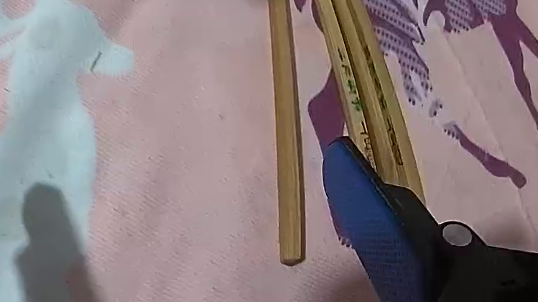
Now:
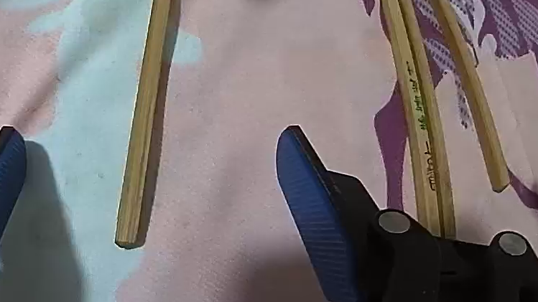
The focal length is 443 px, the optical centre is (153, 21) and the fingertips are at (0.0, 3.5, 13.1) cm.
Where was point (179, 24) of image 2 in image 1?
[114, 39]
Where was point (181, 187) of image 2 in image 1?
[119, 180]
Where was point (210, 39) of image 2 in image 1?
[142, 50]
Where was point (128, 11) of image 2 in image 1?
[68, 32]
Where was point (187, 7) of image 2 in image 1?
[122, 24]
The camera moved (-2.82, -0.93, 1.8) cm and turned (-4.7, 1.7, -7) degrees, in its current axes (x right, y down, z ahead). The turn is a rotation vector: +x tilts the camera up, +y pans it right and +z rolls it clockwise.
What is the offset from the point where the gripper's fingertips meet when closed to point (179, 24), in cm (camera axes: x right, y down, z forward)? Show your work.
Match in image 1: (114, 39)
Lens distortion: small
With the camera's turn undone = (114, 39) rotated by (4.7, -1.7, 7) degrees = (101, -3)
Shift in x = 101 - 179 = -78 px
Pixels from centre = 101 - 153 = -52 px
Depth = (focal length * move right - pixels from centre * move ahead) / shift = (443 * (-2.82) - (-52) * 1.8) / (-78) = (-1249.26 - (-93.6)) / (-78) = -1155.66 / (-78) = 14.8 cm
Right of the camera = (x - centre x) * depth / focal length = (179 - 153) * 14.8 / 443 = 0.9 cm
Down from the camera = (y - centre y) * depth / focal length = (24 - 21) * 14.8 / 443 = 0.1 cm
From the fingertips = (right, down, depth) - fingertips = (0.9, 0.1, 14.8) - (0.0, 3.5, 13.1) = (0.9, -3.4, 1.7) cm
Between the fingers? no
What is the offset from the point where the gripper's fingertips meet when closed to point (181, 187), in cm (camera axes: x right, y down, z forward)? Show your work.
Match in image 1: (119, 180)
Lens distortion: small
With the camera's turn undone = (119, 180) rotated by (4.7, -1.7, 7) degrees = (90, 135)
Shift in x = 90 - 181 = -91 px
Pixels from centre = 90 - 153 = -63 px
Depth = (focal length * move right - pixels from centre * move ahead) / shift = (443 * (-2.82) - (-63) * 1.8) / (-91) = (-1249.26 - (-113.4)) / (-91) = -1135.86 / (-91) = 12.5 cm
Right of the camera ≈ 0.8 cm
Down from the camera ≈ 4.9 cm
From the fingertips = (right, down, depth) - fingertips = (0.8, 4.9, 12.5) - (0.0, 3.5, 13.1) = (0.8, 1.4, -0.6) cm
Between the fingers? maybe
